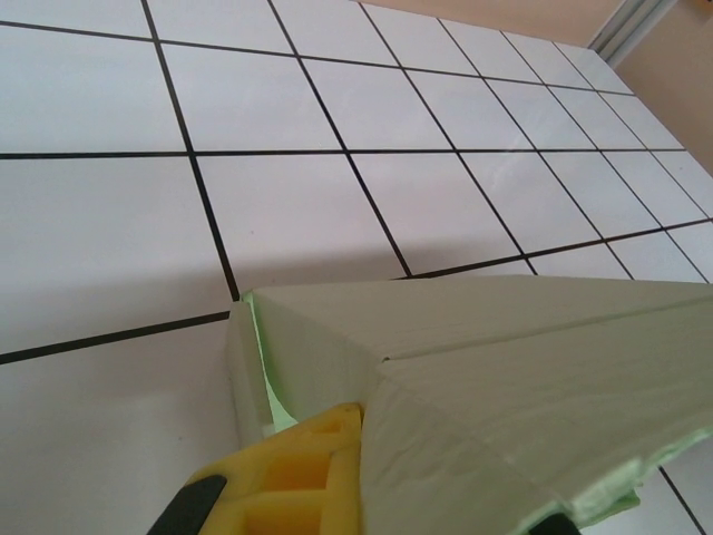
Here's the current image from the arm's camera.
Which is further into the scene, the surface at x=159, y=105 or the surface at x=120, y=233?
I'd go with the surface at x=159, y=105.
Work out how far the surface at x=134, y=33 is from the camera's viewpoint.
I'd say 27.8 centimeters.
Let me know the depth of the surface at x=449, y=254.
That's 27.6 centimeters.
